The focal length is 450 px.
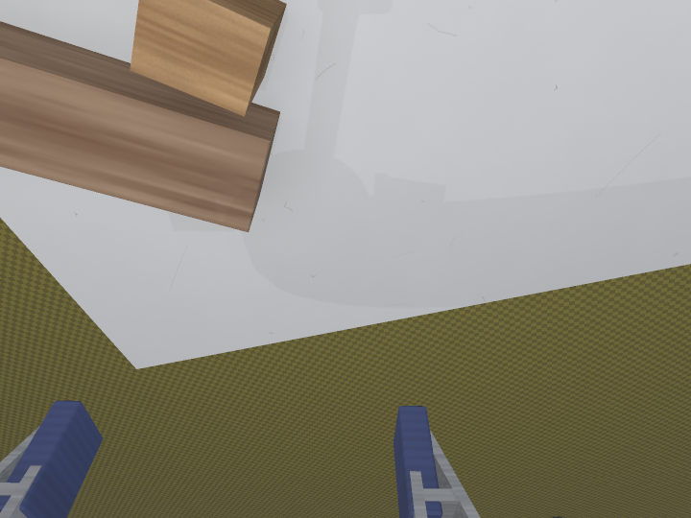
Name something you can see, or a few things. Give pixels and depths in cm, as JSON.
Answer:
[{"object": "block", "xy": [207, 46], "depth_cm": 16.5}]

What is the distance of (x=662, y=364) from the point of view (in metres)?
1.535

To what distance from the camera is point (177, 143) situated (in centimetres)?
20.5

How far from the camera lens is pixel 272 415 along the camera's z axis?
1735mm

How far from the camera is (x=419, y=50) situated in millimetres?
216

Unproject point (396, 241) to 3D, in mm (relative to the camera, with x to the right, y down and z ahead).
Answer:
(33, -11, 287)

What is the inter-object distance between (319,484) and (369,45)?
2204 millimetres

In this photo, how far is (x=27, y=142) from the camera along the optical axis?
205 mm

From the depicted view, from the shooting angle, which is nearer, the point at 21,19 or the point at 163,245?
the point at 21,19

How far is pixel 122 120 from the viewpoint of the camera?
19.8 centimetres

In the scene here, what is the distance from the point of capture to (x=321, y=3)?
20.4cm

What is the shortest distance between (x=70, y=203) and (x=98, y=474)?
2246 millimetres

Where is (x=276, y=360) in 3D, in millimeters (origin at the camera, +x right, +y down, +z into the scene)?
(-235, 347, 1528)

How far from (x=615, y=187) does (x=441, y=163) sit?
105mm

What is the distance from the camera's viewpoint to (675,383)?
5.242 feet

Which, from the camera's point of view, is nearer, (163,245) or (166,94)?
(166,94)

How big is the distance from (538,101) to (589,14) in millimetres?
42

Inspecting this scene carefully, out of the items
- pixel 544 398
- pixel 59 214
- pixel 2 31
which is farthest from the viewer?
pixel 544 398
